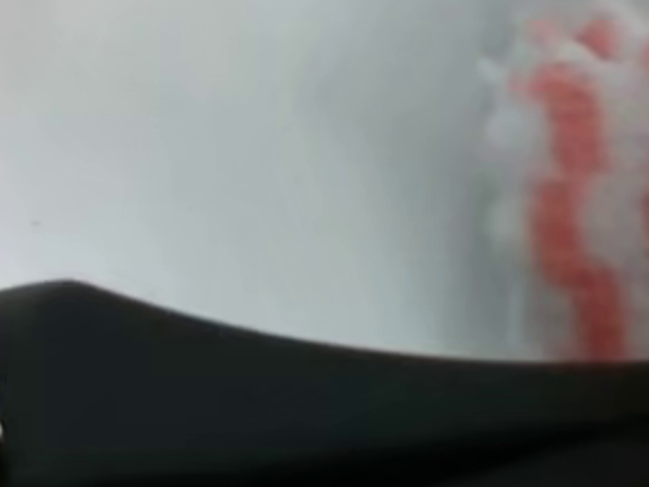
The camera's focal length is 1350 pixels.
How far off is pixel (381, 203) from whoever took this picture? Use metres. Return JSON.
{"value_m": 0.169}

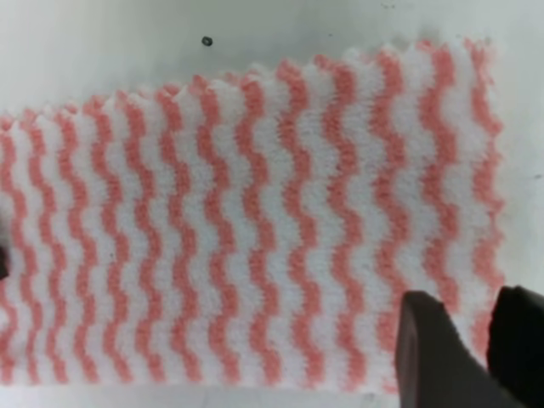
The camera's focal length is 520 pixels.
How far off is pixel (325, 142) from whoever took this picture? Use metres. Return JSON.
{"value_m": 0.156}

